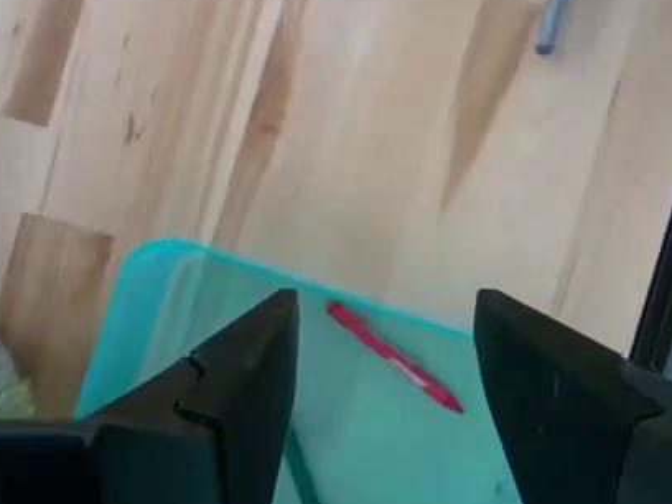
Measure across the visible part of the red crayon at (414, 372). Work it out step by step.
True size ≈ 8.7 cm
Opposite edges: (329, 304), (461, 410)
Size in the image = √((461 − 329)² + (410 − 304)²) = 169 px
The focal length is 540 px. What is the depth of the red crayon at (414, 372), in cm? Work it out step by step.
Distance from the camera = focal length × true size ÷ size in the image = 540 × 8.7 ÷ 169 = 27.8 cm
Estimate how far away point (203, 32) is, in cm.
25.7
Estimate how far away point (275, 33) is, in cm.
26.1
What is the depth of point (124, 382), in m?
0.260
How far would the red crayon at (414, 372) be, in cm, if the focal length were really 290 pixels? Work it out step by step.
Distance from the camera = focal length × true size ÷ size in the image = 290 × 8.7 ÷ 169 = 14.9 cm
